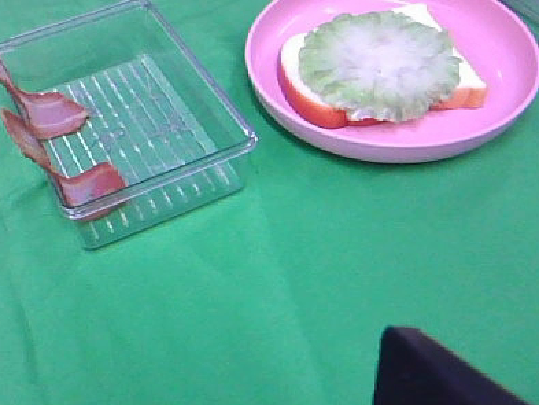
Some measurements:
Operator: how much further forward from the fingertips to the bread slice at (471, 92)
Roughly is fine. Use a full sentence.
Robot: The forward offset of the bread slice at (471, 92) from the gripper's fingertips along the gripper's pointing direction is 0.38 meters.
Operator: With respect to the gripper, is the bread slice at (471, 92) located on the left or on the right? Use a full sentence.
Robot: Relative to the end effector, the bread slice at (471, 92) falls on the right.
